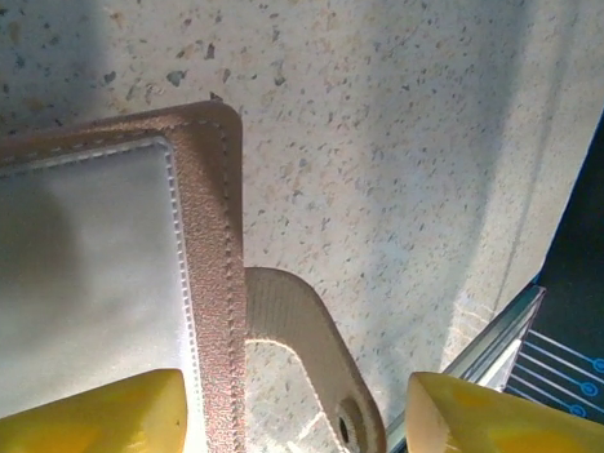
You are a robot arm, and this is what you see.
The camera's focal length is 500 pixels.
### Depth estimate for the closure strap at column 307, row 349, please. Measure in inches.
About 4 in.

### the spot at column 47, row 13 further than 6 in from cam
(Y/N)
N.

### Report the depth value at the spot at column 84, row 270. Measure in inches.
About 3 in.

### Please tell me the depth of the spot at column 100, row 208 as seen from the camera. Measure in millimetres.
About 75 mm.

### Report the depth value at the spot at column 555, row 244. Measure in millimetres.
About 595 mm.

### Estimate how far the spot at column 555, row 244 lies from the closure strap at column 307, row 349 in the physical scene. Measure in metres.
About 0.57 m.

